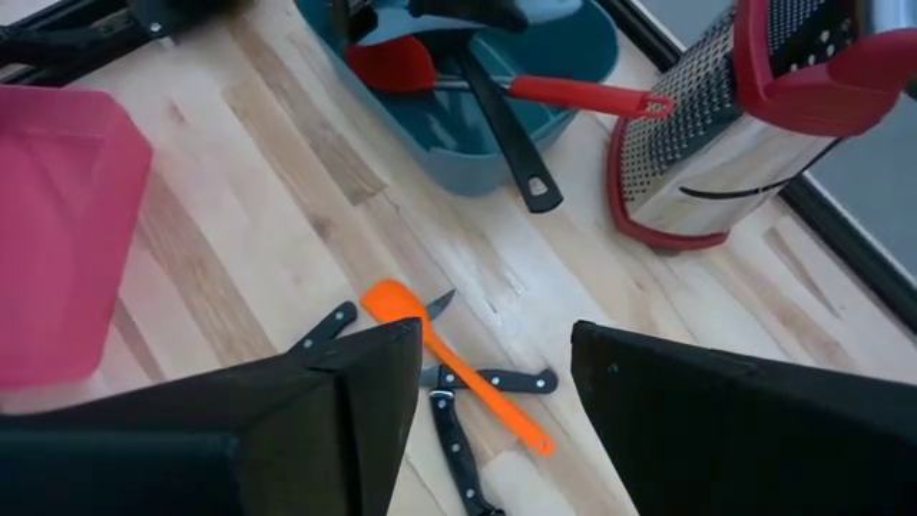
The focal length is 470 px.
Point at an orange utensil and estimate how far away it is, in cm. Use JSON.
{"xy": [390, 301], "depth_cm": 42.5}
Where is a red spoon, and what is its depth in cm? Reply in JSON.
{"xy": [393, 65], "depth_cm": 45.4}
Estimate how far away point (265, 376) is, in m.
0.060
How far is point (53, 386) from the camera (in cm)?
40.1
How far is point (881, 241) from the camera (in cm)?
45.6
